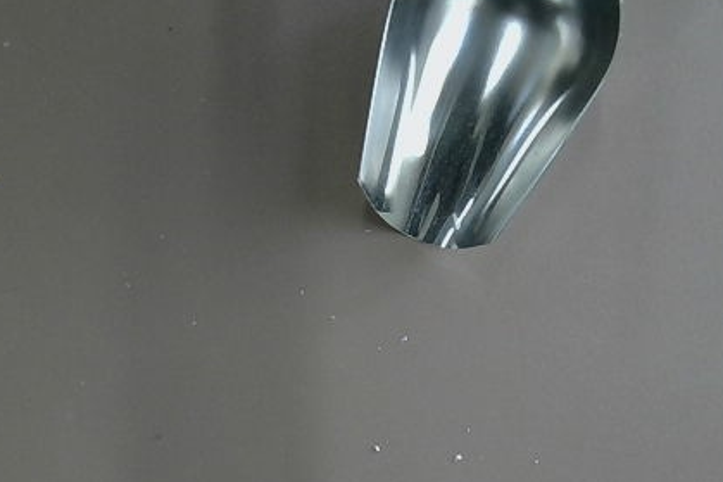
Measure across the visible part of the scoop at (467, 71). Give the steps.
True size: about 9.2 cm
Edge pixels: (382, 50), (589, 102)
Apparent size = sqrt((589 - 382)^2 + (102 - 50)^2) = 213 px
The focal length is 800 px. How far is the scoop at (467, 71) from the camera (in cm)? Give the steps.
Depth = focal length * true size / apparent size = 800 * 9.2 / 213 = 34.6 cm
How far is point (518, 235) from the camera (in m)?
0.380
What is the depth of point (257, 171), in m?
0.379
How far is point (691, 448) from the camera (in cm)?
38.5
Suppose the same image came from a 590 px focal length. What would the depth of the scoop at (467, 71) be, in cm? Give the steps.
Depth = focal length * true size / apparent size = 590 * 9.2 / 213 = 25.5 cm
